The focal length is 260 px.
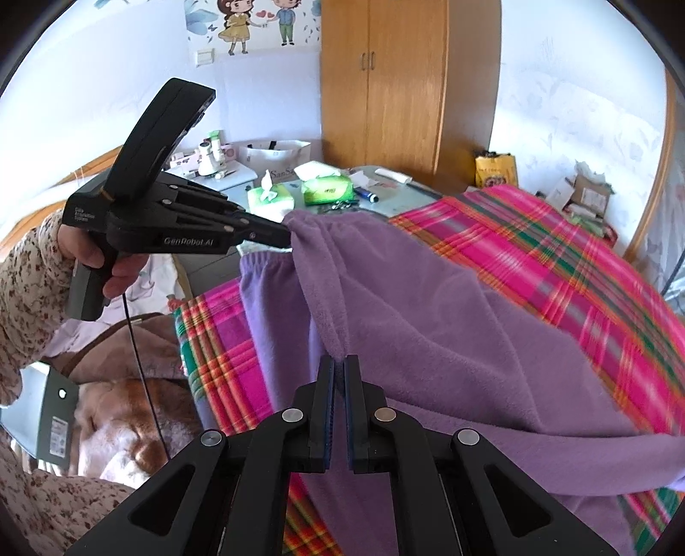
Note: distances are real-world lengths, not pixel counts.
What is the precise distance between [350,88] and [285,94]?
0.376 m

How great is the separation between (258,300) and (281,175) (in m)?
1.156

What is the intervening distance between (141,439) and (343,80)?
1.614 m

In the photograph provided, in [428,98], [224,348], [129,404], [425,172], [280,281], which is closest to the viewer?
[224,348]

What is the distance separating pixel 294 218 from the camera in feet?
0.773

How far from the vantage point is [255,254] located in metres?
0.271

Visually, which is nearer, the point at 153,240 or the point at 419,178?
the point at 153,240

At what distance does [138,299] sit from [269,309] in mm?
711

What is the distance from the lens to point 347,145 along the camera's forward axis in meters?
1.297

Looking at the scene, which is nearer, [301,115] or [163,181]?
[163,181]

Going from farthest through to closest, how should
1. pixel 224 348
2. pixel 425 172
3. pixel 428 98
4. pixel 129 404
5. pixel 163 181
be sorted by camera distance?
pixel 425 172 > pixel 428 98 > pixel 129 404 > pixel 224 348 > pixel 163 181

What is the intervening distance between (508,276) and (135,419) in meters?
0.671

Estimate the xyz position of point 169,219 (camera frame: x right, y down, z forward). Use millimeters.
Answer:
(-101, -44, 128)

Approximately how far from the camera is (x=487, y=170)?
1094 millimetres

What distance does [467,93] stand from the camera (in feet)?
2.642

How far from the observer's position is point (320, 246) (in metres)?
0.200

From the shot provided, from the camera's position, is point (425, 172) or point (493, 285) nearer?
point (493, 285)

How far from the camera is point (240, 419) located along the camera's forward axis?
169mm

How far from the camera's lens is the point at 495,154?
1.094 metres

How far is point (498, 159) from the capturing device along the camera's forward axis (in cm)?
102.4

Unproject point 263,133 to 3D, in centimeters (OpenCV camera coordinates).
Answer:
(-43.2, -89.5, 123.2)

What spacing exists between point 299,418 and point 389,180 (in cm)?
85.7

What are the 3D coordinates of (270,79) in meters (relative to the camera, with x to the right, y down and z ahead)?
(-0.380, -1.147, 1.028)
